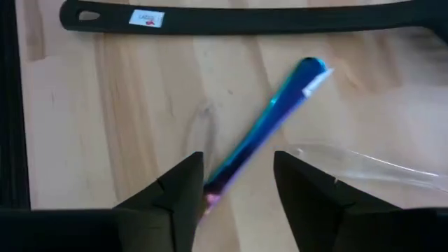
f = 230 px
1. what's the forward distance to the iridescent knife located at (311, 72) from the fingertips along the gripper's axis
Approx. 6.7 centimetres.
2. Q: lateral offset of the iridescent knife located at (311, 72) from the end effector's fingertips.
Right 5.1 centimetres.
